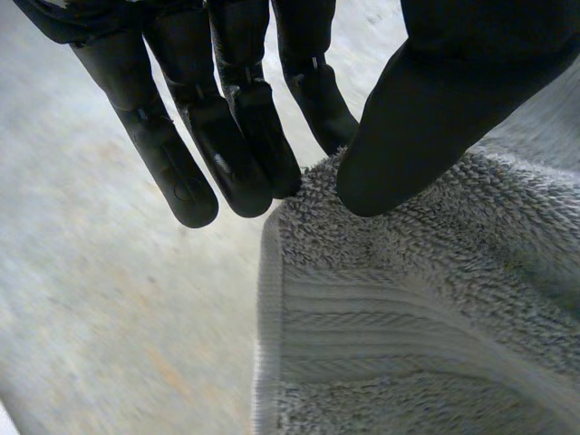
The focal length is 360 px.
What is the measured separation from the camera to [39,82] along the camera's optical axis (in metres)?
0.861

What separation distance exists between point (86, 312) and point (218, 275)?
0.800 ft

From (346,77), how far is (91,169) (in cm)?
57.9

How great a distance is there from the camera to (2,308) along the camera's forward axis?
645 mm

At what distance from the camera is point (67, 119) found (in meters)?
0.805

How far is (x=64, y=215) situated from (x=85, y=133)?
0.197m

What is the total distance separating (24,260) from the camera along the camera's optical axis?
0.678 m

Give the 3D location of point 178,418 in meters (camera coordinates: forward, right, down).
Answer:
(0.545, -0.174, 0.306)

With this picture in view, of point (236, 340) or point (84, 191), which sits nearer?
point (236, 340)

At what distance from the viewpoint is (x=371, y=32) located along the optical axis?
0.815 m

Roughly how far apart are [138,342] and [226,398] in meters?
0.178

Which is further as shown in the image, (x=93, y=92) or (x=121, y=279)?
(x=93, y=92)

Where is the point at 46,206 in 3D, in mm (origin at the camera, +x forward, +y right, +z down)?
(719, -498, -29)

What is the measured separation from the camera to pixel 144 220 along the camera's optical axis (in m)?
0.683

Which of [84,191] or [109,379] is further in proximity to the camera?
[84,191]

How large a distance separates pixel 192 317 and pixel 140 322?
0.093 m

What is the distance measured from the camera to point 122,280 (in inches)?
25.23

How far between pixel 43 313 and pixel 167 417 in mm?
300

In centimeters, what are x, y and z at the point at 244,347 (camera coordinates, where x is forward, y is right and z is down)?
(57.6, -7.6, 20.6)

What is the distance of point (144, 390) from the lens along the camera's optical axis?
0.566 meters

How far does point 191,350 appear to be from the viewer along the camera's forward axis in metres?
0.582
